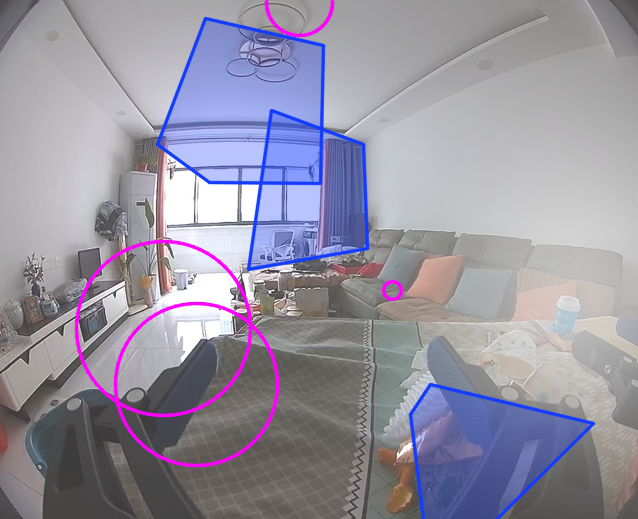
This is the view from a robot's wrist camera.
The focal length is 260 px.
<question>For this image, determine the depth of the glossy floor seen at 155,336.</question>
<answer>Roughly 1.91 meters.</answer>
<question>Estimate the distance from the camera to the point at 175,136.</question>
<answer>Roughly 3.06 meters.</answer>
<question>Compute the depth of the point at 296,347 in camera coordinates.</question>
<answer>Roughly 0.35 meters.</answer>
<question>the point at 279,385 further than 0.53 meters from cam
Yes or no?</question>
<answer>No.</answer>
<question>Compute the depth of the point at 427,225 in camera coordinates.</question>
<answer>Roughly 2.52 meters.</answer>
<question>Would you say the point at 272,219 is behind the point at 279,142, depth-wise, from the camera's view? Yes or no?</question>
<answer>Yes.</answer>
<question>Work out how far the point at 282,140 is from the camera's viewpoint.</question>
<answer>Roughly 3.63 meters.</answer>
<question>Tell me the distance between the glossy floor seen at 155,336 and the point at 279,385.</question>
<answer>Roughly 2.24 meters.</answer>
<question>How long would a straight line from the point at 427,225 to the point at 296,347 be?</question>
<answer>Roughly 2.51 meters.</answer>
